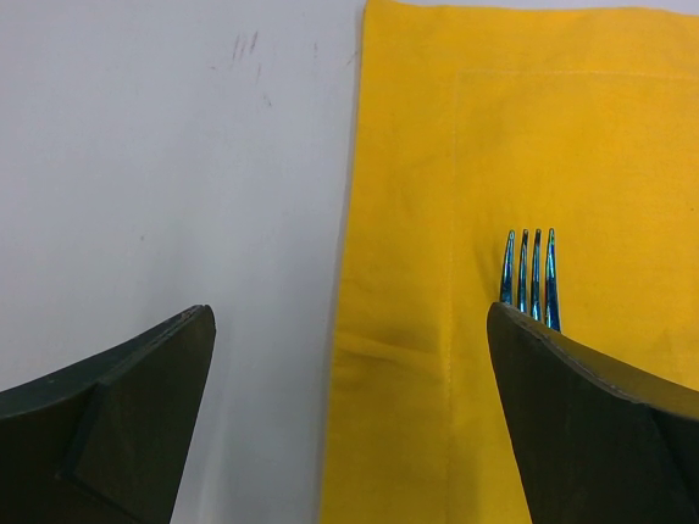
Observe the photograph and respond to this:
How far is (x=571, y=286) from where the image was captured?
0.191 metres

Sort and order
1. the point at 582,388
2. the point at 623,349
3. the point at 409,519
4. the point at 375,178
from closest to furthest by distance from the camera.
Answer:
the point at 582,388, the point at 409,519, the point at 623,349, the point at 375,178

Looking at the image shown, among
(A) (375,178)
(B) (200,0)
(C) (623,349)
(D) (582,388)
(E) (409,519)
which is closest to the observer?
(D) (582,388)

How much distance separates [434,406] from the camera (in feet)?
0.568

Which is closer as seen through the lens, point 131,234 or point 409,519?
point 409,519

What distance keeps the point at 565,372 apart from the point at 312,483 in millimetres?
103

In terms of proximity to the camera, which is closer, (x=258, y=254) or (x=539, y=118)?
(x=258, y=254)

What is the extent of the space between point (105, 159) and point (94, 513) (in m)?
0.173

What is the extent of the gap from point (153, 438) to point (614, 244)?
0.185 meters

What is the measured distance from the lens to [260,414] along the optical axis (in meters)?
0.172

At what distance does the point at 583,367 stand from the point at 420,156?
13.9cm

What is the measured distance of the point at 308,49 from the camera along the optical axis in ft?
0.785

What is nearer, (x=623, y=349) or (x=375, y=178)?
(x=623, y=349)

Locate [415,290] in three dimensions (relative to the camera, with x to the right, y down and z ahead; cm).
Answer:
(2.6, 1.1, 19.0)

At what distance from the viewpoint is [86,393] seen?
0.081m

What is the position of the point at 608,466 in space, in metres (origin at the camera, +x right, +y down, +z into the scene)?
(0.043, 0.034, 0.080)

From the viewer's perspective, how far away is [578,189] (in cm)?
20.8

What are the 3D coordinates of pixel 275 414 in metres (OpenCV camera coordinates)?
(-0.027, 0.055, 0.172)

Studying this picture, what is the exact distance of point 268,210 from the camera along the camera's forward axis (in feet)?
0.669

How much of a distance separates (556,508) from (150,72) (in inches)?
9.60

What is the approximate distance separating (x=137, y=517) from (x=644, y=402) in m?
0.098

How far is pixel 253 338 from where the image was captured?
0.183 meters

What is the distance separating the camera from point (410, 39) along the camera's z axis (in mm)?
240
